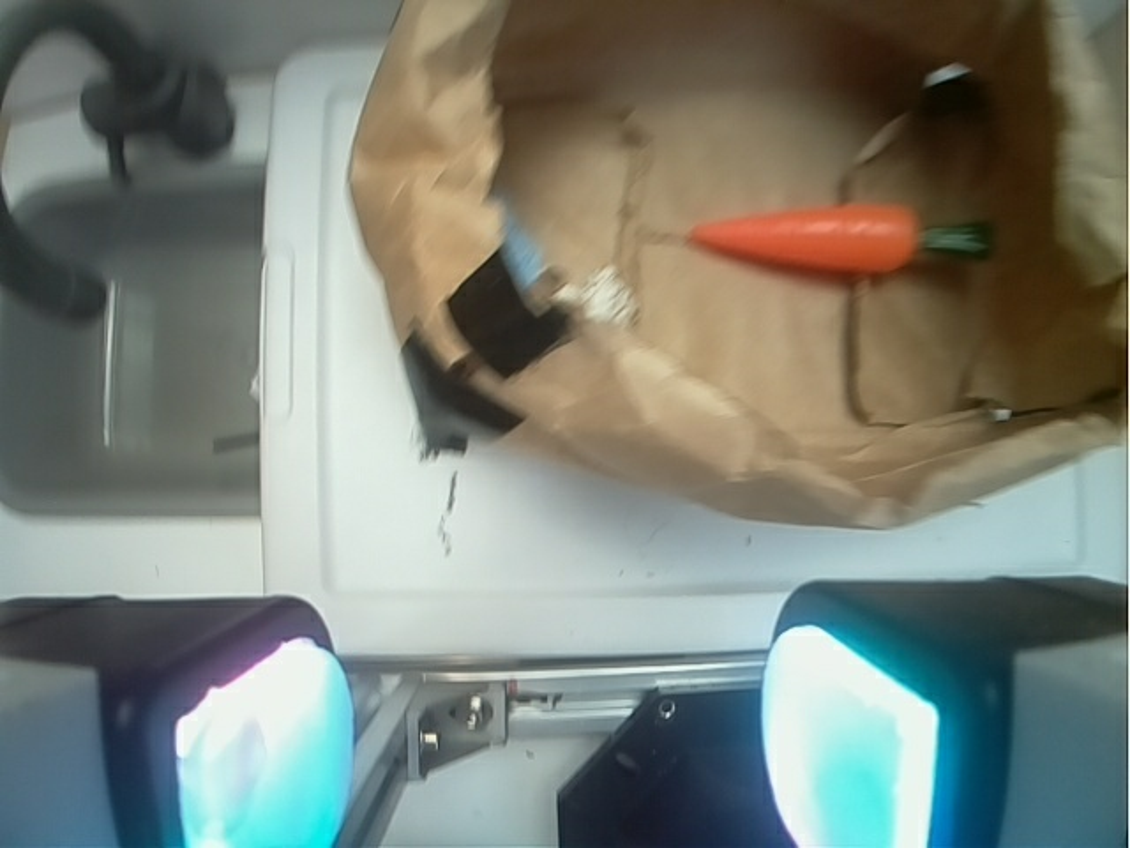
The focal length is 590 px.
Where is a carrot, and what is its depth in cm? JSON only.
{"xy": [857, 237], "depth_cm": 24.1}
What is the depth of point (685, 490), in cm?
15.8
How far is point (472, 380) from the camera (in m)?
0.162
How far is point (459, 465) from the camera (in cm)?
26.0
